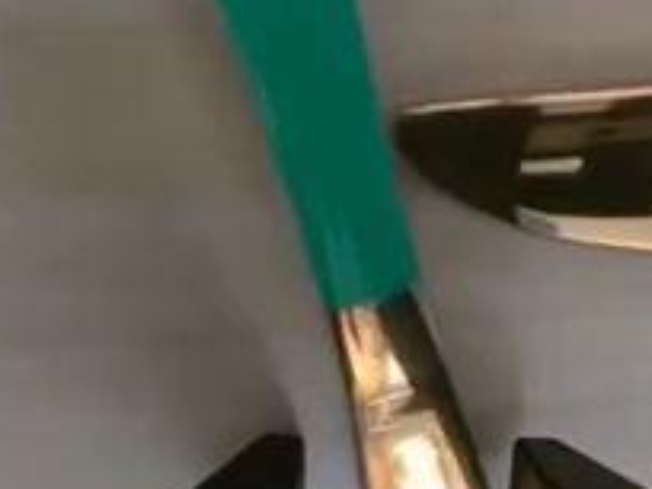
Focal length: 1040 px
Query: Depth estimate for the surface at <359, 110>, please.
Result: Approximately 9.3 cm.
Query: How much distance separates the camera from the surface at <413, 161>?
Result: Approximately 9.9 cm.
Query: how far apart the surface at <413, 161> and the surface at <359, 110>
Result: Approximately 0.9 cm.
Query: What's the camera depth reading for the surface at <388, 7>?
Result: Approximately 9.3 cm.
